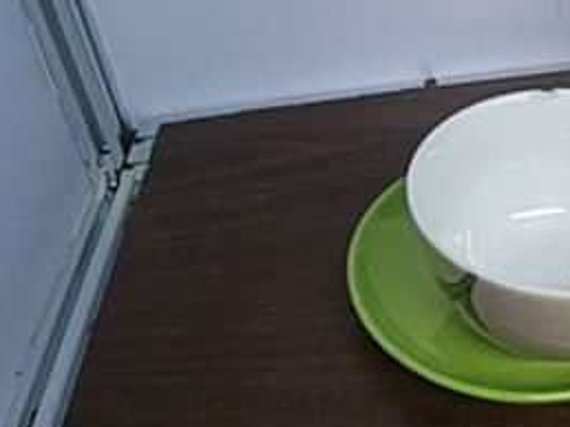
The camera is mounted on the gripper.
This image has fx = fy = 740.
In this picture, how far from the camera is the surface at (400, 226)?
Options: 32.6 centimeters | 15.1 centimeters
32.6 centimeters
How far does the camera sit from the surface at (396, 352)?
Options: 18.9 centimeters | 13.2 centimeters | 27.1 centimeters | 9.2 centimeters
27.1 centimeters
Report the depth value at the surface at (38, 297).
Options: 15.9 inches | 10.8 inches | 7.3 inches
15.9 inches
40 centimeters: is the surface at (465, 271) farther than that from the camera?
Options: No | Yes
No
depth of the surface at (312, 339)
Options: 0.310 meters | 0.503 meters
0.310 meters
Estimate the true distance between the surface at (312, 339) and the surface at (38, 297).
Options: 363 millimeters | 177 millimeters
177 millimeters
